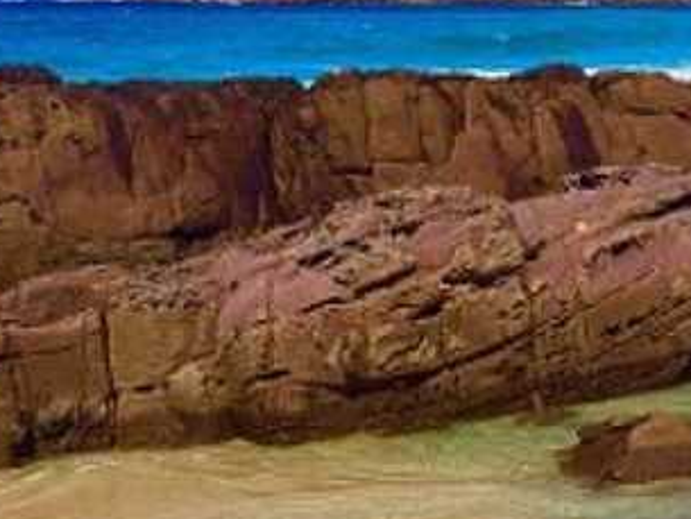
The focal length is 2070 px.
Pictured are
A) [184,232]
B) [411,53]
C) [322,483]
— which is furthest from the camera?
[411,53]

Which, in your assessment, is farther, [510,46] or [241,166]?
[510,46]

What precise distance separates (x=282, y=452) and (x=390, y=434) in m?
0.71

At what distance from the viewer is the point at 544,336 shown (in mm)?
13107

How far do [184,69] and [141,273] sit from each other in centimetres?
4160

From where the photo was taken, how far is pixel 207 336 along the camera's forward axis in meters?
12.7

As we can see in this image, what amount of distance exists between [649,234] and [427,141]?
7317mm

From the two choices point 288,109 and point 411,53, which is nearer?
point 288,109

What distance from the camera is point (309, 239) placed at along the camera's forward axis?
13.5 m

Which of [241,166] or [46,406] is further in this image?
[241,166]

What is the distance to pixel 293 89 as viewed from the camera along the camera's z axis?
21301 mm

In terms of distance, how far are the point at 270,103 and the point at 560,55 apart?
37575mm

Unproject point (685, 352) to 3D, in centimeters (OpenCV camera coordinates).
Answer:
(226, 62, 1367)

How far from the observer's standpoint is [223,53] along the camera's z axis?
203 feet

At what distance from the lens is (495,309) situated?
13.0m

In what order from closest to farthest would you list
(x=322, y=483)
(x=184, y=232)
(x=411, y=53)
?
1. (x=322, y=483)
2. (x=184, y=232)
3. (x=411, y=53)

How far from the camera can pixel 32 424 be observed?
1221cm

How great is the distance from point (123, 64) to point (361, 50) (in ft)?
25.2

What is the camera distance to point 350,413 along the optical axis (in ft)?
41.2

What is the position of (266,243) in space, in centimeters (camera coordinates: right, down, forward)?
(-52, -11, 1383)

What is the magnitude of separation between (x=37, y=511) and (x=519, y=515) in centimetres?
258

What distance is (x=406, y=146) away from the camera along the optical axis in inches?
825

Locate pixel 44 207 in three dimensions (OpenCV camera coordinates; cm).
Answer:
(-253, -44, 1774)
